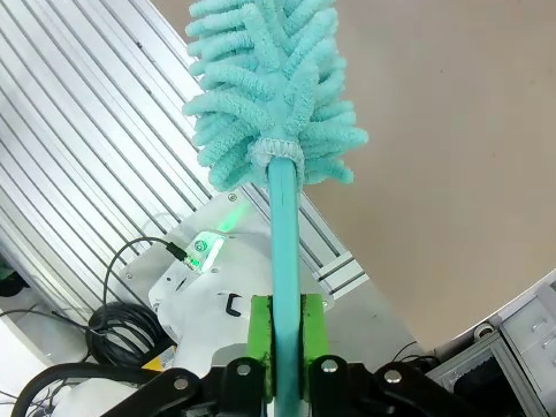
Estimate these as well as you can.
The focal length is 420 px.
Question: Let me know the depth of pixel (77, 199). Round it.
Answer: approx. 22 inches

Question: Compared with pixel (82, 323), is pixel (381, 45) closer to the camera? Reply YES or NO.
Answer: YES

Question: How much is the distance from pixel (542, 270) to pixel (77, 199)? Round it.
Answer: approx. 25 inches

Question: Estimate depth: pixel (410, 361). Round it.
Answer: approx. 62 inches

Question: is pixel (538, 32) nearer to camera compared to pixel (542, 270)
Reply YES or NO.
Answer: YES

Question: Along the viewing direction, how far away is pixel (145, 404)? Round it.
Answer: approx. 4 inches

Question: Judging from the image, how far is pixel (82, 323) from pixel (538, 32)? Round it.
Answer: approx. 31 inches

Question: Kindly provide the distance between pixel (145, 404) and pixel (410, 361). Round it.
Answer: approx. 66 inches

